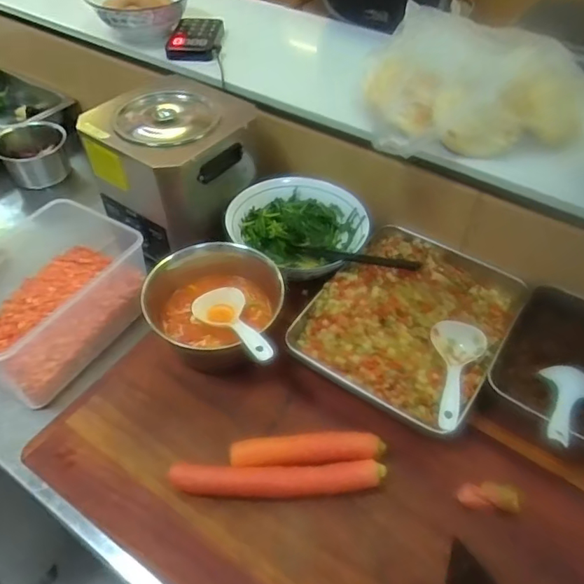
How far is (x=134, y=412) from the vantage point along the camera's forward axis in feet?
2.073

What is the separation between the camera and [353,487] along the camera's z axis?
55.7 centimetres

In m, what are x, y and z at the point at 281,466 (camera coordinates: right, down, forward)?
(-0.012, 0.191, 0.562)

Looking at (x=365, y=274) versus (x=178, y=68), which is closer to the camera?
(x=365, y=274)

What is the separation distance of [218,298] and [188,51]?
1.435 feet

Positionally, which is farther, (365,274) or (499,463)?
(365,274)

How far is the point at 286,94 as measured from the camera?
1.049 m

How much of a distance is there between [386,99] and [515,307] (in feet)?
1.078

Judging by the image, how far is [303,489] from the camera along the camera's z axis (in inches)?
21.97

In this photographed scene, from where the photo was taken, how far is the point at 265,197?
2.669 ft

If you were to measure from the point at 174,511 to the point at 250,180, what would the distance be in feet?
1.620

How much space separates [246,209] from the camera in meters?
0.801

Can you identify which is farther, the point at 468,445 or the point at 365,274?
the point at 365,274

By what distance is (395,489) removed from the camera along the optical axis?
57.2 cm

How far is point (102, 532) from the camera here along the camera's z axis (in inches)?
21.26

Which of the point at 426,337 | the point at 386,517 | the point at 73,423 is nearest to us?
the point at 386,517

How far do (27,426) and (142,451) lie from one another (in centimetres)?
16.5

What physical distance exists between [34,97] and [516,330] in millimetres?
1073

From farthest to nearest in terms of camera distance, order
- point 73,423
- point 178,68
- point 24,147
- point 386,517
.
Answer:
point 24,147 → point 178,68 → point 73,423 → point 386,517

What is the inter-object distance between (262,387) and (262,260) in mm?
159

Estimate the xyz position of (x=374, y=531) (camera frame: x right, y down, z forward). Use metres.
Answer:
(0.088, 0.256, 0.548)

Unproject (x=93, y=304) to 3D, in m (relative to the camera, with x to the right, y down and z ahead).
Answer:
(-0.264, 0.016, 0.682)

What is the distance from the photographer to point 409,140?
2.208 ft
